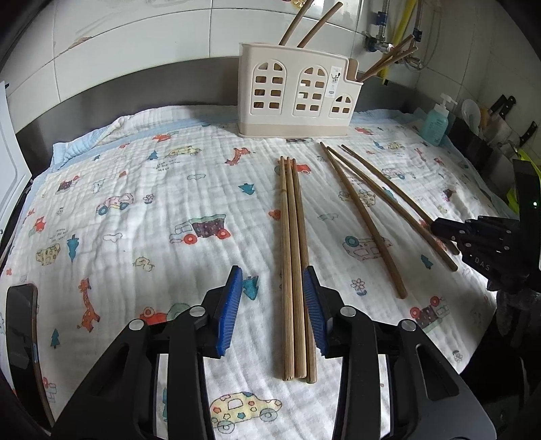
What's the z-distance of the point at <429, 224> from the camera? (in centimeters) Its depth is about 21.4 cm.
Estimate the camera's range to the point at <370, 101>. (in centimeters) Roughly 46.2 cm from the viewpoint.
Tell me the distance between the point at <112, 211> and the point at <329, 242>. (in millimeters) Roughly 228 mm in a straight line.
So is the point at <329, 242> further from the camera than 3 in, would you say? Yes
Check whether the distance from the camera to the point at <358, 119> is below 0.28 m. No
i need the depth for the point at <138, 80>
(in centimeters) Estimated at 24.8 cm.
